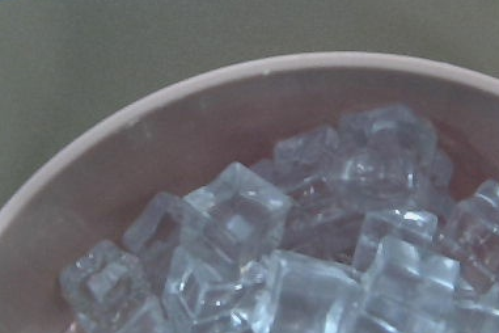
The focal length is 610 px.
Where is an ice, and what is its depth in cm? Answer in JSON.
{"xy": [106, 289], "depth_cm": 18.4}
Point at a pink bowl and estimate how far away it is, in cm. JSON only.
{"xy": [1, 312], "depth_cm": 15.6}
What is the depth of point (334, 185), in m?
0.177
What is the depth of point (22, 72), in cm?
23.5
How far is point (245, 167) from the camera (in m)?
0.179
